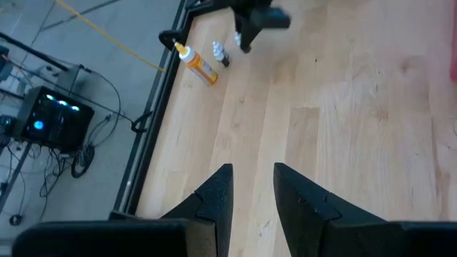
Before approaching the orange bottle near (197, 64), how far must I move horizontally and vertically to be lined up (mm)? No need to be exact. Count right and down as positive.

(-76, -23)

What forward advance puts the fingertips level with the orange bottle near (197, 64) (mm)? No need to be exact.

372

